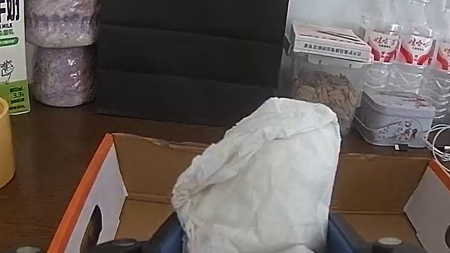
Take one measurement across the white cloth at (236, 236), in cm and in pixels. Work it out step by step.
Real size ≈ 4.3 cm
Edge pixels: (186, 243), (325, 225)
Size in pixels = √((325 - 186)² + (243 - 225)²) = 140 px
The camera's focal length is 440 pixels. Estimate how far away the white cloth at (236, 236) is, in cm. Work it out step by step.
Depth = focal length · real size / size in pixels = 440 · 4.3 / 140 = 13.5 cm
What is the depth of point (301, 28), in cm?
60.3
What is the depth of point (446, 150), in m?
0.638
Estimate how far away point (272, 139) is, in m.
0.152
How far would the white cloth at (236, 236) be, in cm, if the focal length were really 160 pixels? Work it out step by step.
Depth = focal length · real size / size in pixels = 160 · 4.3 / 140 = 4.9 cm
